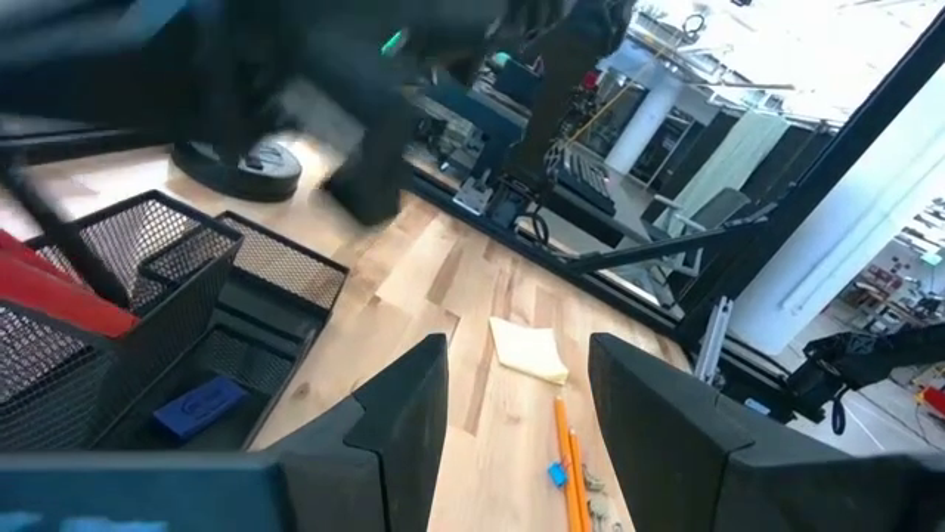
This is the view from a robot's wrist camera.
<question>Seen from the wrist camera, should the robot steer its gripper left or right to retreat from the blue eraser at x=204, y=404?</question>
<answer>right</answer>
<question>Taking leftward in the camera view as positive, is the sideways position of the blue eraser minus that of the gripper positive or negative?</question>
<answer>positive</answer>
